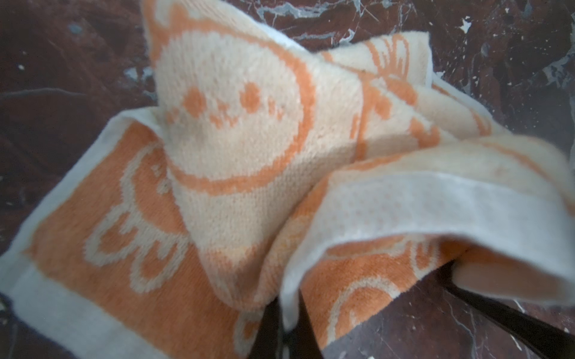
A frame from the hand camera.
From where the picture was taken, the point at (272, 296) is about 0.08 m away.
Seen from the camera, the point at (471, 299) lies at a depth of 0.11 m.
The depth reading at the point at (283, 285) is 0.08 m.
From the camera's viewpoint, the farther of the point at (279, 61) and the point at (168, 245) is the point at (168, 245).
